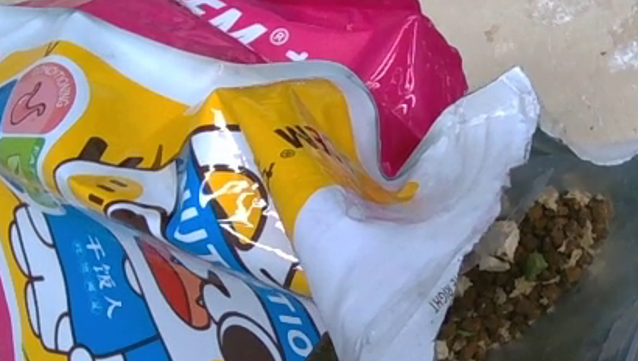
> If I'm looking through this camera, how far away is the spot at (x=475, y=80)?
Roughly 37.9 centimeters
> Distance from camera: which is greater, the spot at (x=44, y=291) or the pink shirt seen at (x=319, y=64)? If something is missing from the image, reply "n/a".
n/a
> For this image, is the camera closer to the spot at (x=64, y=347) or not, when compared with the spot at (x=553, y=251)? Answer yes or no.
Yes
